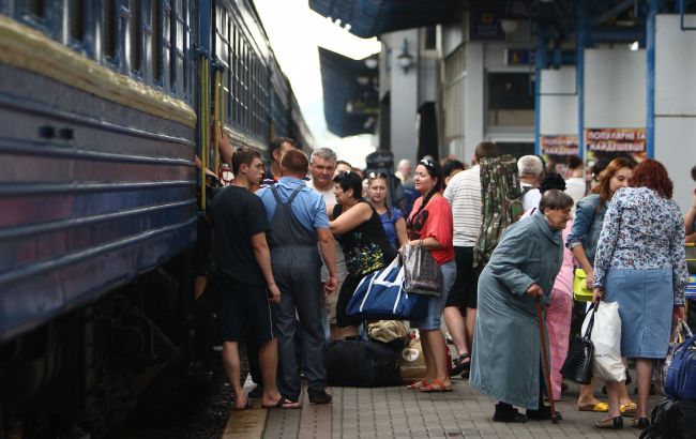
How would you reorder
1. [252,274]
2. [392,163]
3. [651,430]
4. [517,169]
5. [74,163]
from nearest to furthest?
1. [74,163]
2. [651,430]
3. [252,274]
4. [517,169]
5. [392,163]

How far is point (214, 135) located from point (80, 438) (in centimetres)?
438

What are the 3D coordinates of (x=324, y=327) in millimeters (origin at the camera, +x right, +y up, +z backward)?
(-169, -792, -11141)

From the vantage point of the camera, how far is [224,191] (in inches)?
384

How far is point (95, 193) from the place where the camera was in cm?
577

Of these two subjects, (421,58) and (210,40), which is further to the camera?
(421,58)

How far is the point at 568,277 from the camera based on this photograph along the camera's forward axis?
10.3m

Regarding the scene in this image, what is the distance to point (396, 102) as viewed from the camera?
129 ft

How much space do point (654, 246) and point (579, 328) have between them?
2740 millimetres

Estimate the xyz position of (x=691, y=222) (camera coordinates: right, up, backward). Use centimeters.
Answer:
(276, -2, -1220)

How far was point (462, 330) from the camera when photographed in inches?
453

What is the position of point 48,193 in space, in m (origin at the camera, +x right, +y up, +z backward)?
(-0.97, 0.09, -4.93)

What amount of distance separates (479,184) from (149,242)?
185 inches

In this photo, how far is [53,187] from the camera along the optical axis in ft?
16.4

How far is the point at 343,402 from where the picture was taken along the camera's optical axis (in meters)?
10.2

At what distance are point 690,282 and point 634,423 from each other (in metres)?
1.96

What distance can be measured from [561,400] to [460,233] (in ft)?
5.66

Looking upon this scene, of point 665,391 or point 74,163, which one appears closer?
point 74,163

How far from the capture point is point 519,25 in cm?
2997

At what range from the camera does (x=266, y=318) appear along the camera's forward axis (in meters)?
9.66

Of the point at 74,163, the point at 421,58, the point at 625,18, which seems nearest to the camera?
the point at 74,163

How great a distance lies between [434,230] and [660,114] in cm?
517

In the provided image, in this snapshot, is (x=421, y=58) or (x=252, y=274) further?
(x=421, y=58)
